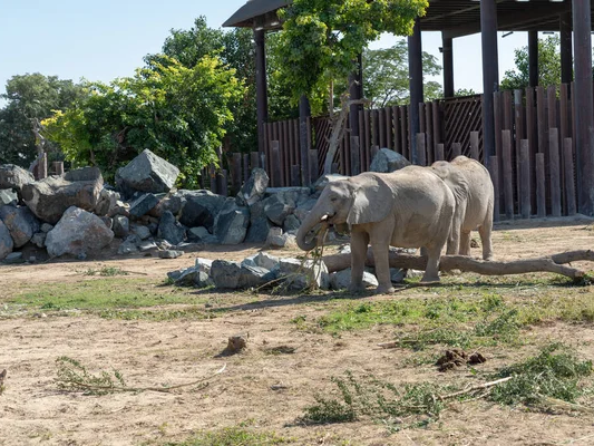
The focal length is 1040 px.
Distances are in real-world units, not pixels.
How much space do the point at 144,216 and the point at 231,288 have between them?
7.85 m

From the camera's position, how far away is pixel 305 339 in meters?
8.91

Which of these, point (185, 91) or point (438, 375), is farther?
point (185, 91)

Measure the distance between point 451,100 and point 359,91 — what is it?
10.5 ft

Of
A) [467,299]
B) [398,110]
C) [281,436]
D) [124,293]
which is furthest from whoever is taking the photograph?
[398,110]

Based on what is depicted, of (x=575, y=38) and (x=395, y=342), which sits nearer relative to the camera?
(x=395, y=342)

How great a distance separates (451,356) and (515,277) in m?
4.82

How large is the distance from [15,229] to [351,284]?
359 inches

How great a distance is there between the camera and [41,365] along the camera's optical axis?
8.43 m

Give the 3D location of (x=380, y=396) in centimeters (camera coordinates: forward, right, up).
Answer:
(632, 51, -105)

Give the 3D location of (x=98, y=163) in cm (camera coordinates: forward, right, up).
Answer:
(2600, -498, 150)

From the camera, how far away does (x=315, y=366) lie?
7788 millimetres

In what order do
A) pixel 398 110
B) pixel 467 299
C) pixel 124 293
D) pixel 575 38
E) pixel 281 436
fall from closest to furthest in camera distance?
pixel 281 436
pixel 467 299
pixel 124 293
pixel 575 38
pixel 398 110

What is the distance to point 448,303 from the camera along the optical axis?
10.2m

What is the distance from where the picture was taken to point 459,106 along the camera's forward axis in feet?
78.1

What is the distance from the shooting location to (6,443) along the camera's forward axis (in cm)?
617

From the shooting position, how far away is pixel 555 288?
35.8ft

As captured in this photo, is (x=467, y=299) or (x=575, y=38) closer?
(x=467, y=299)

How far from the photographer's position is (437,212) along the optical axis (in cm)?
1160

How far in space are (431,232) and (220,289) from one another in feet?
9.06

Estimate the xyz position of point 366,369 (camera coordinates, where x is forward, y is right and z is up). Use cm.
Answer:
(751, 50, -106)

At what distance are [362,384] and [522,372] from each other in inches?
41.4

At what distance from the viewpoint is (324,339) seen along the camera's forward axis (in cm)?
883
